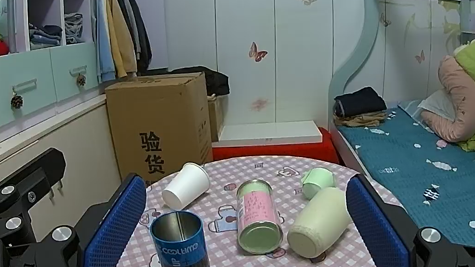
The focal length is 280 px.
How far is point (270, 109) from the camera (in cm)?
198.1
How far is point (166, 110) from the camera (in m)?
1.249
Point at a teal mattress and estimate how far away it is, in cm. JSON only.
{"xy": [473, 169], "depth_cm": 96.7}
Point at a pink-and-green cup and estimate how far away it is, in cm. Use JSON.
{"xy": [258, 215], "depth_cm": 40.0}
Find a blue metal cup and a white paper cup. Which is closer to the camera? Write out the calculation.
Blue metal cup: at (181, 252), depth ≈ 29.1 cm
White paper cup: at (186, 184), depth ≈ 53.6 cm
Depths: 29.1 < 53.6
Closer: blue metal cup
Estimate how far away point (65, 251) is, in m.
0.065
